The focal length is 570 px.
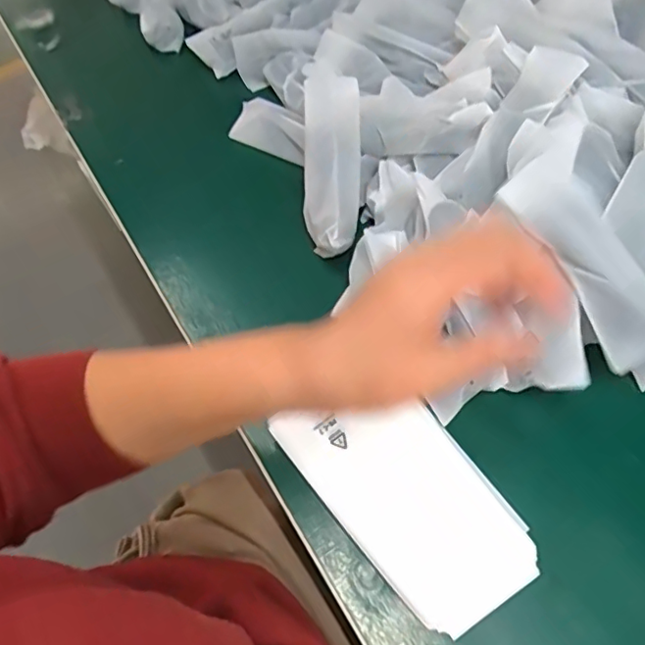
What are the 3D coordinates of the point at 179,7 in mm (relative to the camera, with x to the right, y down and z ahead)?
(-155, -343, 618)

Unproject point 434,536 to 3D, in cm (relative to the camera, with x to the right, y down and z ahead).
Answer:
(7.4, 14.1, 37.5)

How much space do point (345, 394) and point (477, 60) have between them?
33.6 centimetres

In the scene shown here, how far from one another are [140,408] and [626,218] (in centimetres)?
35.7

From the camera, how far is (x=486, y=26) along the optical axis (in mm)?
465

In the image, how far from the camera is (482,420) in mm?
473

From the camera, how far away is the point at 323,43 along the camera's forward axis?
54.6cm

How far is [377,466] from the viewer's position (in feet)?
1.28

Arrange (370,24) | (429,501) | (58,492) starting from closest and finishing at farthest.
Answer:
(58,492)
(429,501)
(370,24)

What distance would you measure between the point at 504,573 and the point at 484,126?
1.049 feet

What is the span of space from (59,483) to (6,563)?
0.383ft

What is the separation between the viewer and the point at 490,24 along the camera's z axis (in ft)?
1.53

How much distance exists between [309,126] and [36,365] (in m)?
0.29

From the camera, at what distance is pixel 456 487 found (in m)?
0.39

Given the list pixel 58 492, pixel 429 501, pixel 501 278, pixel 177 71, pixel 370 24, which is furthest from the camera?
pixel 177 71

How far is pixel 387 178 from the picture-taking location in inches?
18.82

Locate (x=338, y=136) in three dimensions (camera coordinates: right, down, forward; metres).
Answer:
(0.013, -0.153, 0.467)

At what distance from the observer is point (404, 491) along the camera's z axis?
38.7cm

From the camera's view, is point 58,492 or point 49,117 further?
point 49,117

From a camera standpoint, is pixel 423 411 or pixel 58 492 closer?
pixel 58 492

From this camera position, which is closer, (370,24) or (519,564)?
(519,564)

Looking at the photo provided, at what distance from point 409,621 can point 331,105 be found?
388 mm

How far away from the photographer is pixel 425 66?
519mm
